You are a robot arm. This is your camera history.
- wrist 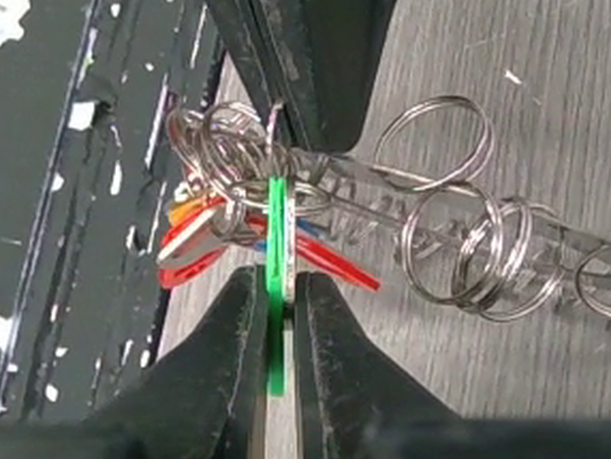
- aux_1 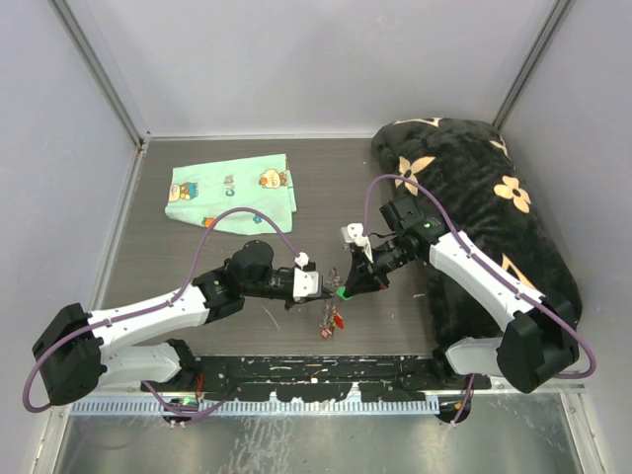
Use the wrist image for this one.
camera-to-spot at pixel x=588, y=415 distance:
28.4 cm
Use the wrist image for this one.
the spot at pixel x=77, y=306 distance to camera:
33.6 cm
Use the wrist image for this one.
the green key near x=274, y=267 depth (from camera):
13.0 cm
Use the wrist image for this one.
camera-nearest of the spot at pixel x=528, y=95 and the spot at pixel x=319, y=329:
The spot at pixel x=319, y=329
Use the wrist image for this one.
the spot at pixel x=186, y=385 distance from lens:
9.3 cm
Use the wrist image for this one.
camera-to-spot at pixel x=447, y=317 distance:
30.1 cm
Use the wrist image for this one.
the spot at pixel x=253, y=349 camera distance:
11.0 cm
